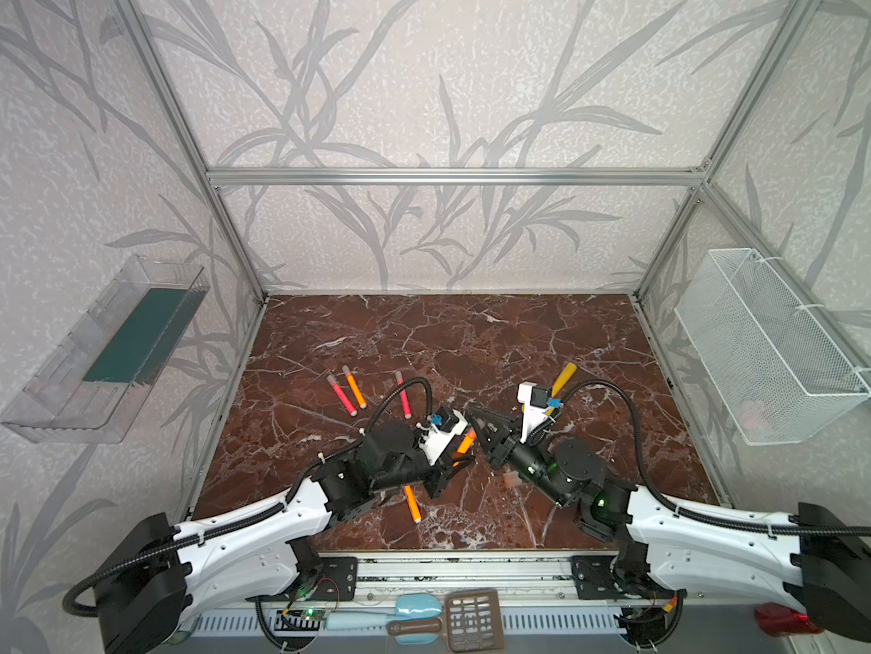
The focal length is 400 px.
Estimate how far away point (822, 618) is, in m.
0.451
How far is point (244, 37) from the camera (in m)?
0.767
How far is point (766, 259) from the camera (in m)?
0.779
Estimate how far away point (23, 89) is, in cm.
55.8
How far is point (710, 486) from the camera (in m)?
0.872
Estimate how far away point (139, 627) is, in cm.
39.9
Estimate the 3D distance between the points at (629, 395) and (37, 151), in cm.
122.8
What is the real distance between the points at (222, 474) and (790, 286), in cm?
119.5
